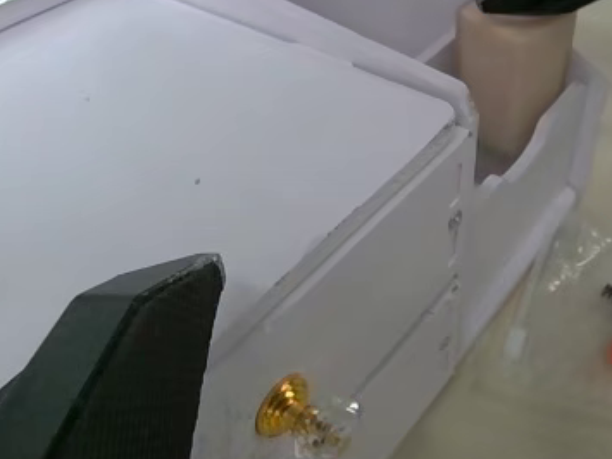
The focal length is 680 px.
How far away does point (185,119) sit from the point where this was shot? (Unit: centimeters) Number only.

16.7

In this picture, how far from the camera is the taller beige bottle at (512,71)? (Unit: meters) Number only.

0.238

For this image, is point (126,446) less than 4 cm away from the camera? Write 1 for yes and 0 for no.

0

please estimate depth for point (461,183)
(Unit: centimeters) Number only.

17.2

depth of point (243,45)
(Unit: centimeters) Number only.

18.9

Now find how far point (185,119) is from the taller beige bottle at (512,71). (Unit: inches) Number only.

5.1

